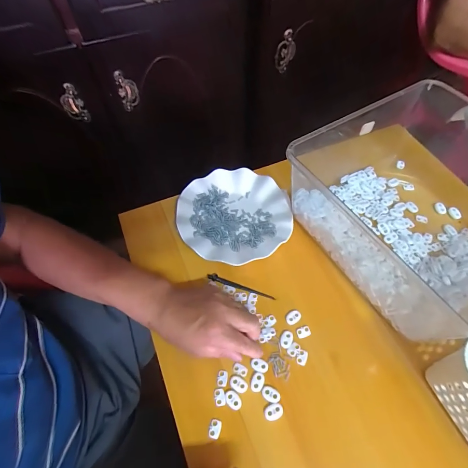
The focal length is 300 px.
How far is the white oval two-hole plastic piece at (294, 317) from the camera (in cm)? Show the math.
Edges: (285, 317), (301, 317)
Physical size across the view ≈ 2.2 cm
Size in pixels = 301 − 285 = 16 px
Depth = focal length × physical size / size in pixels = 300 × 2.2 / 16 = 41.2 cm
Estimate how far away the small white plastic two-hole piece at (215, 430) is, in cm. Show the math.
Edges: (217, 419), (212, 439)
Physical size across the view ≈ 2.5 cm
Size in pixels = √((217 − 212)² + (439 − 419)²) = 21 px
Depth = focal length × physical size / size in pixels = 300 × 2.5 / 21 = 35.7 cm
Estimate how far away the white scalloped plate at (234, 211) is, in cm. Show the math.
Edges: (175, 218), (293, 218)
Physical size across the view ≈ 19.5 cm
Size in pixels = 293 − 175 = 118 px
Depth = focal length × physical size / size in pixels = 300 × 19.5 / 118 = 49.6 cm
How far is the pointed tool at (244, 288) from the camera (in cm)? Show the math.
Edges: (207, 274), (272, 299)
Physical size across the view ≈ 10.3 cm
Size in pixels = √((272 − 207)² + (299 − 274)²) = 70 px
Depth = focal length × physical size / size in pixels = 300 × 10.3 / 70 = 44.1 cm
